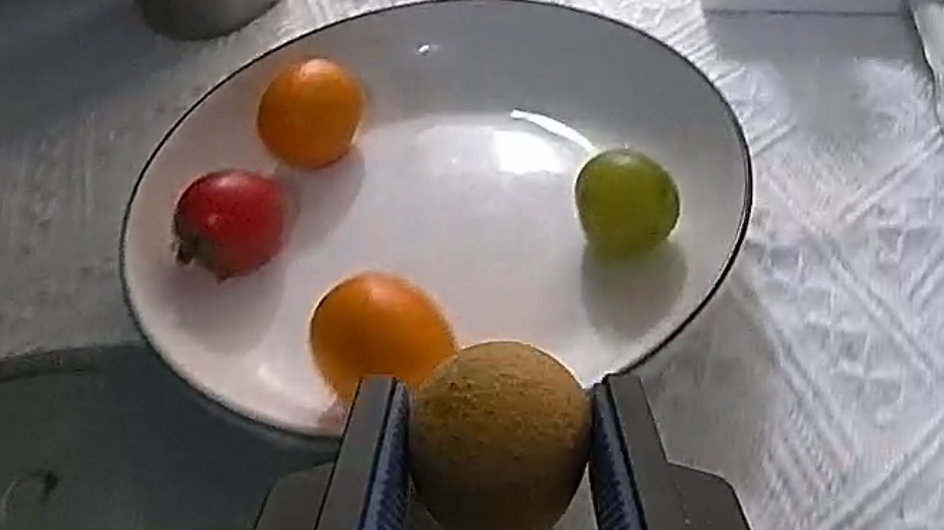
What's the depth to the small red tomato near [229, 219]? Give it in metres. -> 0.24 m
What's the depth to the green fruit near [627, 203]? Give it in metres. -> 0.23 m
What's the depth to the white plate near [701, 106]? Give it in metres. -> 0.25 m
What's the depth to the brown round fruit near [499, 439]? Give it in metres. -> 0.11 m
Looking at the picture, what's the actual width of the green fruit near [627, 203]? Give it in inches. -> 1 in
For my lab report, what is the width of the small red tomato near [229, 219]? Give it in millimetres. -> 34 mm
